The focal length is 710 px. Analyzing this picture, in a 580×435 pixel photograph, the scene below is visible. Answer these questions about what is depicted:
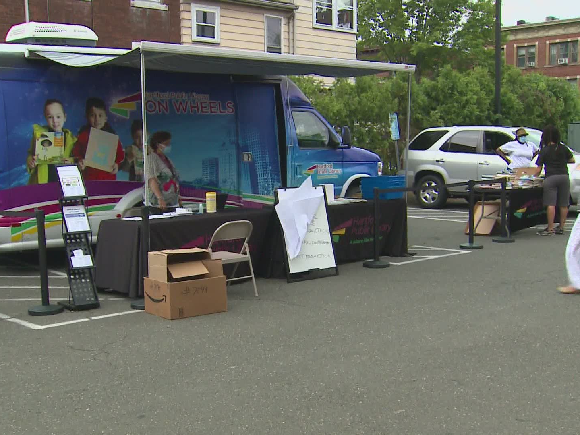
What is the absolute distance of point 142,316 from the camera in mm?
7301

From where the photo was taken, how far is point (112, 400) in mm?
4847

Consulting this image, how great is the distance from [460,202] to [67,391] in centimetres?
1522

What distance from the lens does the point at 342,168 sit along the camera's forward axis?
13082 mm

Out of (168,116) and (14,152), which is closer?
(14,152)

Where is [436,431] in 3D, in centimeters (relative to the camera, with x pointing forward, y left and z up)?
(430, -87, -128)

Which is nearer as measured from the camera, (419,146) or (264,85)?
(264,85)

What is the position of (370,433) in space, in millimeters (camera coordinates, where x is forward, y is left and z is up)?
(4267, -478, -1286)

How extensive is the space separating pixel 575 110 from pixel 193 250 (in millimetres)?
20614

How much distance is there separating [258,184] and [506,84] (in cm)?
1422

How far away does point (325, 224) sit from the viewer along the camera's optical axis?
9.37m

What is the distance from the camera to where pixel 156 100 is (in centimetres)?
1057

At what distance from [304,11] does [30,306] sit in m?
18.6

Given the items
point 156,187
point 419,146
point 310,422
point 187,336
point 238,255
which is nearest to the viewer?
point 310,422

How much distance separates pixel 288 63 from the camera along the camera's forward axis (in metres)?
9.70

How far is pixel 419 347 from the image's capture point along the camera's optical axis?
19.9ft

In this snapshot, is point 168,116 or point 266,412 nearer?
point 266,412

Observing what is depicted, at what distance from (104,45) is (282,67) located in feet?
36.3

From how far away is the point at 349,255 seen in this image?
1019 cm

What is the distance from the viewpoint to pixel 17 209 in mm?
9175

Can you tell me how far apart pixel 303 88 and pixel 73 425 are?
52.7 feet

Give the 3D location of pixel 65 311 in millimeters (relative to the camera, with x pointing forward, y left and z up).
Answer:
(7511, 2382, -992)

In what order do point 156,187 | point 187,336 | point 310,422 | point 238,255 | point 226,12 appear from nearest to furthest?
point 310,422 → point 187,336 → point 238,255 → point 156,187 → point 226,12
